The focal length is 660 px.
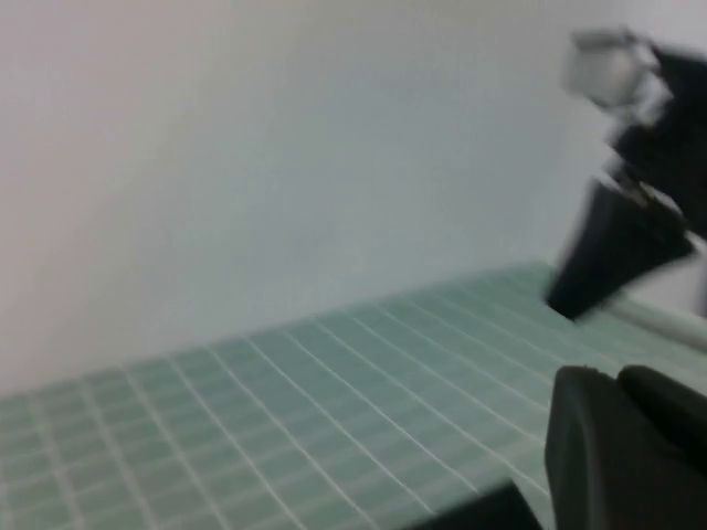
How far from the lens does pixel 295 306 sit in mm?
780

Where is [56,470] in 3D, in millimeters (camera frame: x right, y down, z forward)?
(-239, 162, 552)

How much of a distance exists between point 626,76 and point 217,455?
0.426m

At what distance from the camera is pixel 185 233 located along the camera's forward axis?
659mm

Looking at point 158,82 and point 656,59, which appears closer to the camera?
point 656,59

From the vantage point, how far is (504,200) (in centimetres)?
89.0

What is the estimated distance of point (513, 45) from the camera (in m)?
0.779

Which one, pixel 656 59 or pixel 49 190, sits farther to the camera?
pixel 49 190

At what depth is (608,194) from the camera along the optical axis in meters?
0.345

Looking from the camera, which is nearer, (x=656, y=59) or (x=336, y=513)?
(x=656, y=59)

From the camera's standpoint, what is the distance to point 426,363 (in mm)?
704

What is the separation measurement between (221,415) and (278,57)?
1.120ft

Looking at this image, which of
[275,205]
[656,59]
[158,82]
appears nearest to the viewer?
[656,59]

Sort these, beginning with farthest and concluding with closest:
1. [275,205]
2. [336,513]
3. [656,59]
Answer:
[275,205] > [336,513] > [656,59]

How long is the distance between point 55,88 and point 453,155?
1.471ft

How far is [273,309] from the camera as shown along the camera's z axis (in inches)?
30.07

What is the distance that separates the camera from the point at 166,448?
0.576 meters

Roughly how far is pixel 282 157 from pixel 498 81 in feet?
0.951

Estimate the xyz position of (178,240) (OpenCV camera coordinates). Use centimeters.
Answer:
(-16.8, -3.3, 65.9)

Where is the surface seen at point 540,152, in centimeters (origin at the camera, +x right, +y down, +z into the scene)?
(25.3, -15.9, 88.4)

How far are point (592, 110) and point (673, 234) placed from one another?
61.8 centimetres

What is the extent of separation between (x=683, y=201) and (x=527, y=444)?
31.5 centimetres

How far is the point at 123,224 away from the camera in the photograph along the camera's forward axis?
0.623m
